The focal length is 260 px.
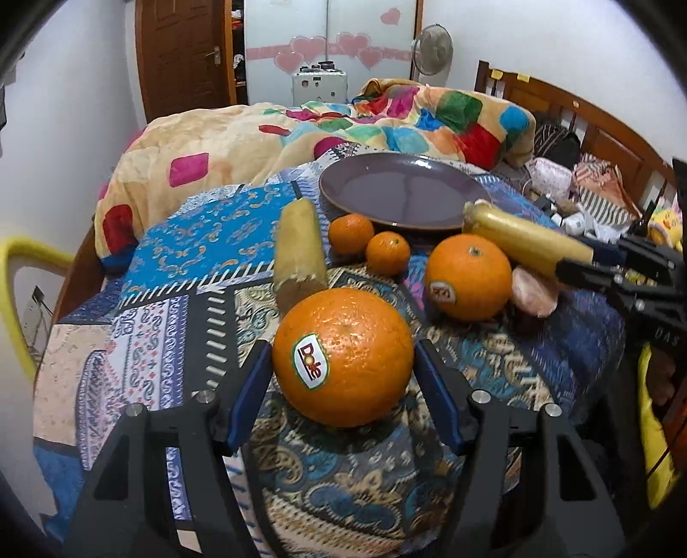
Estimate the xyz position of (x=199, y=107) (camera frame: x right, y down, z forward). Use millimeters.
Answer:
(-1351, -1576, 1799)

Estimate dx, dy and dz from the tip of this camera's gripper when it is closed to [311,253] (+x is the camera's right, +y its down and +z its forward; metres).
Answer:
(-0.021, -0.050, 0.040)

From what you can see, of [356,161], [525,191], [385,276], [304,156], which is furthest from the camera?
[525,191]

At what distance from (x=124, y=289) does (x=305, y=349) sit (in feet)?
0.715

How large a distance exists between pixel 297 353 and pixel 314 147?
17.65 inches

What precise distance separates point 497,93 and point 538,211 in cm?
150.3

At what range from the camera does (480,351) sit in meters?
0.148

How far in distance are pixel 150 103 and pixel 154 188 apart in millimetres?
2290

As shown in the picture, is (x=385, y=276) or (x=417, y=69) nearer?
(x=385, y=276)

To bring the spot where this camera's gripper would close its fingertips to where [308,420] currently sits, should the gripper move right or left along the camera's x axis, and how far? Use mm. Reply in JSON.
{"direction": "left", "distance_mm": 18}

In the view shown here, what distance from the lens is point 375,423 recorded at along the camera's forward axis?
120 mm

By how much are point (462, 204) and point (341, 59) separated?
202.0cm

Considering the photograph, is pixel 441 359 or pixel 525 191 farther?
pixel 525 191

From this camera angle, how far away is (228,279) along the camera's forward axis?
0.648 ft

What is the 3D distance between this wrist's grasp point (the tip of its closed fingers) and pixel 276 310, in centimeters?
6.6

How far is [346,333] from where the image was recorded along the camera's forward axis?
10.0 centimetres

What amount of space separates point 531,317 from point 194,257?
11.52 inches

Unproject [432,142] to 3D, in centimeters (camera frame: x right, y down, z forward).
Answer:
(22.3, -34.0, 57.9)

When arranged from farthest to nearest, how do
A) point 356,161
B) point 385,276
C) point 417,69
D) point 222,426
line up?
point 417,69 > point 356,161 > point 385,276 > point 222,426

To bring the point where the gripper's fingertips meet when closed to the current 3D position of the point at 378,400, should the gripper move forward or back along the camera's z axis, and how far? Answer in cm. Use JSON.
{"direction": "back", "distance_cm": 3.7}

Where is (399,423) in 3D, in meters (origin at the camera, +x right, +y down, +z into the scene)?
(0.028, 0.076, 0.120)

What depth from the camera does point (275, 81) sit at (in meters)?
1.509

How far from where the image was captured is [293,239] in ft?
0.592

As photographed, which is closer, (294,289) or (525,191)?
(294,289)

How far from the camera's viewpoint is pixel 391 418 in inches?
4.80

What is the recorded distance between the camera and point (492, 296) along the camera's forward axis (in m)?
0.142

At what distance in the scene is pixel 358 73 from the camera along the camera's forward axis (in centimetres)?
163.0
